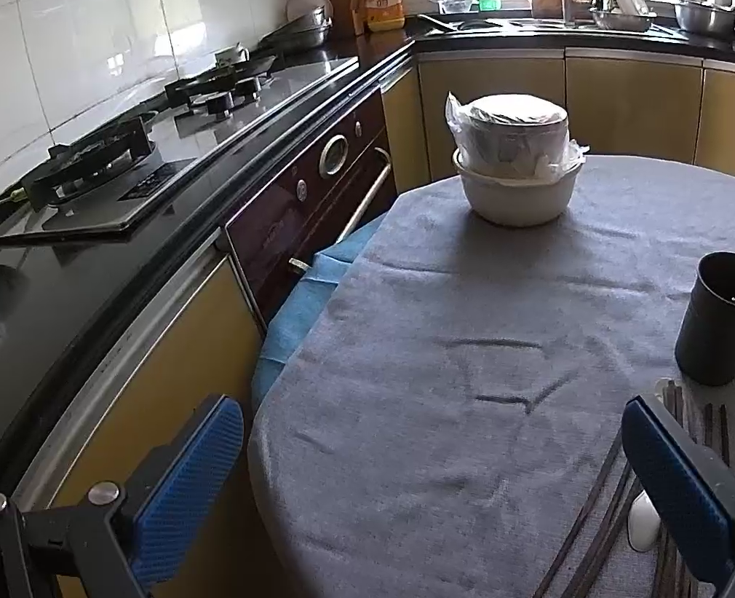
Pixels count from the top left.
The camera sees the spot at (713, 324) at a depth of 29.1 centimetres.
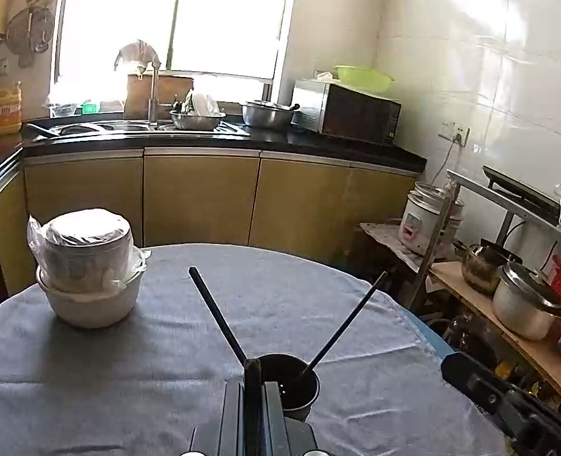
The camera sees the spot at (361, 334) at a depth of 59.8 centimetres.
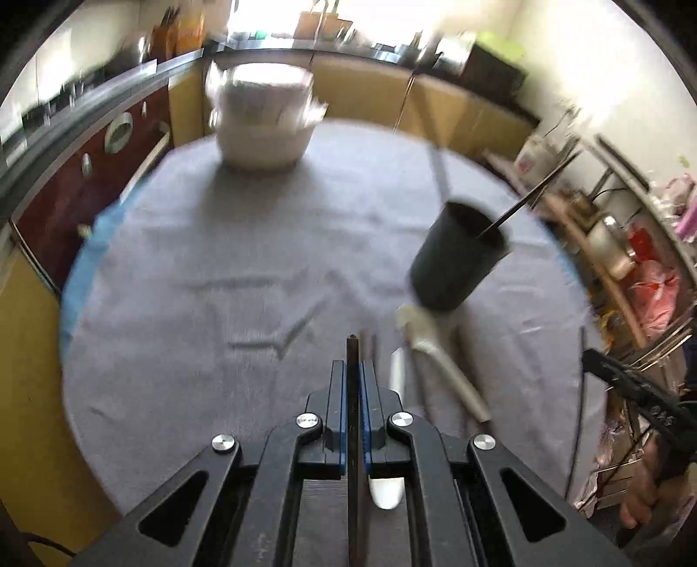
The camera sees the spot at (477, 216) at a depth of 25.4 centimetres.
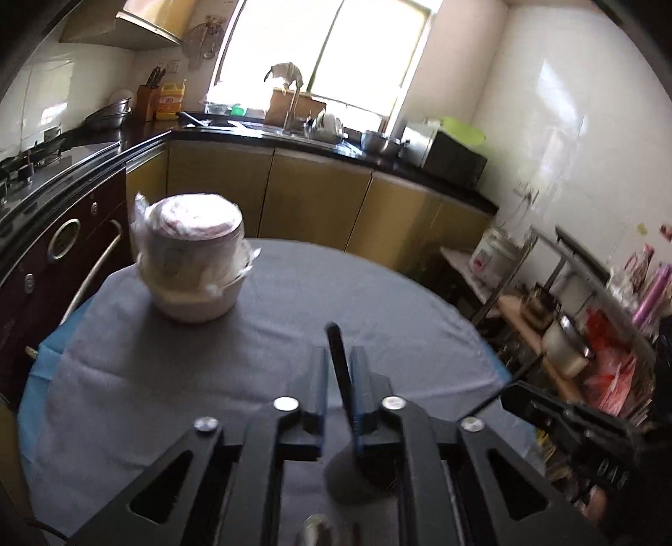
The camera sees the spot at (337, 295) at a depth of 51.2 centimetres.
